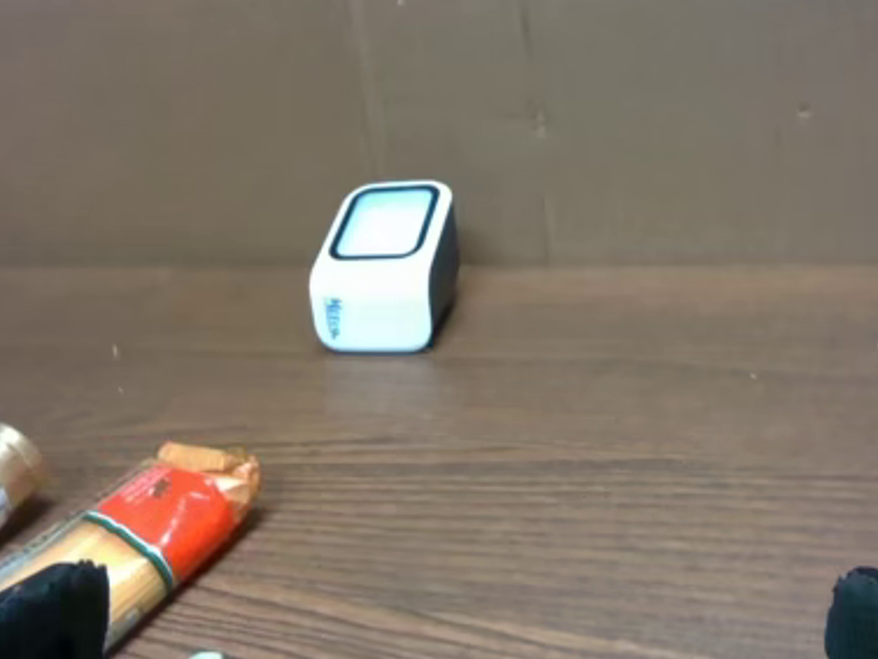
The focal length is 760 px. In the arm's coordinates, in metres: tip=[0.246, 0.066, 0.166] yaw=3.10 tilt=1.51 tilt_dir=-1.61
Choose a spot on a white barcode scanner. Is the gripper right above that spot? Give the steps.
White barcode scanner: at (385, 271)
Where the gripper would land: below the picture
Gap right in the picture ~ -0.071 m
Gap up in the picture ~ 0.412 m
Picture right, in the arm's axes = (cos(yaw), sin(yaw)) = (cos(3.10), sin(3.10)) = (-0.999, 0.042)
Picture up, in the arm's axes = (-sin(yaw), cos(yaw)) = (-0.042, -0.999)
Move = gap right * picture right + gap up * picture up = -0.071 * (-0.999, 0.042) + 0.412 * (-0.042, -0.999) = (0.054, -0.415) m
Goal = tip + move = (0.246, 0.066) + (0.054, -0.415) = (0.300, -0.349) m
Distance to move = sqrt(0.054**2 + (-0.415)**2) = 0.418 m
Lined up (within 0.02 m)? 0.418 >= 0.02, so no
